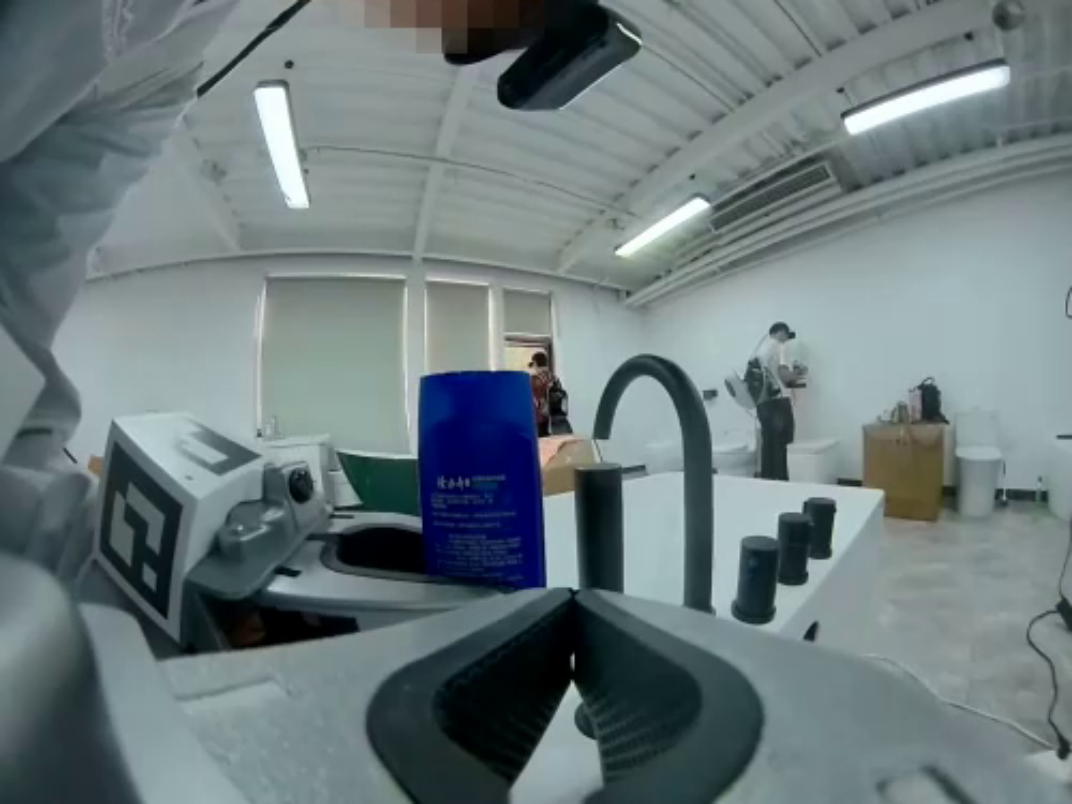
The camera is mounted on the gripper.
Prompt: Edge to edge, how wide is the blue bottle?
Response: Around 52 millimeters

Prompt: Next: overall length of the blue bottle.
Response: Around 92 millimeters

